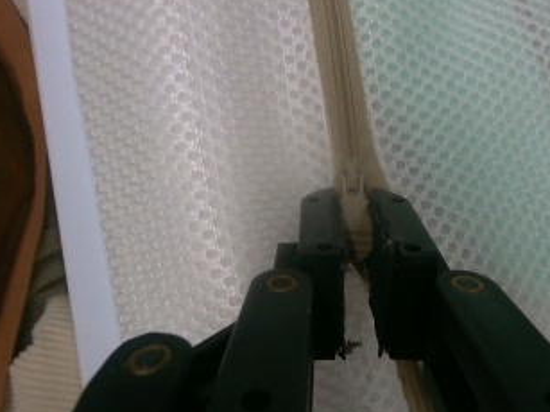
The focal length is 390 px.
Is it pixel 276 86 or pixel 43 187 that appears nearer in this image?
pixel 276 86

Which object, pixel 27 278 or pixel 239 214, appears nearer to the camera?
pixel 239 214

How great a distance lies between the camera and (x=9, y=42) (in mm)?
201

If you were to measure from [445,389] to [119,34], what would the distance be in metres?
0.136

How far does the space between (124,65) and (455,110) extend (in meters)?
0.111

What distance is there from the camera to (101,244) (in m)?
0.130

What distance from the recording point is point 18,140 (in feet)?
0.662

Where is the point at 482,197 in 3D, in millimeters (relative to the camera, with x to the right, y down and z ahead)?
(71, -3, 126)

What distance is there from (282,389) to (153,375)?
0.019m

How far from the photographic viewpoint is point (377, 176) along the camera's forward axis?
4.22 inches

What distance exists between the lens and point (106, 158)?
13.0 cm

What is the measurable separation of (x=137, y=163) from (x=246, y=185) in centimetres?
3.6

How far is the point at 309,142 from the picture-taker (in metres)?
0.117

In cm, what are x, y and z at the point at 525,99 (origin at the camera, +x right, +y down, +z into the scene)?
(8.8, -3.7, 12.8)

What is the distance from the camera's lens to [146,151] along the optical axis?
0.425 feet

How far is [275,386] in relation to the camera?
0.165 feet

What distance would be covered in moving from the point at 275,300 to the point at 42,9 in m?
0.127

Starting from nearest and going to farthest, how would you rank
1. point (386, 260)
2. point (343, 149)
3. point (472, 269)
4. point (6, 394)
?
point (386, 260) < point (343, 149) < point (472, 269) < point (6, 394)

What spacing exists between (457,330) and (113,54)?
129 mm

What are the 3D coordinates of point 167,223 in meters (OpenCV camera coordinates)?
(-0.034, 0.005, 0.128)

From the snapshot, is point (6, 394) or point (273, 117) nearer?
point (273, 117)

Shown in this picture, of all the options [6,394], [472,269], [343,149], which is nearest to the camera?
[343,149]

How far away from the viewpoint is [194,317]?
0.417 feet
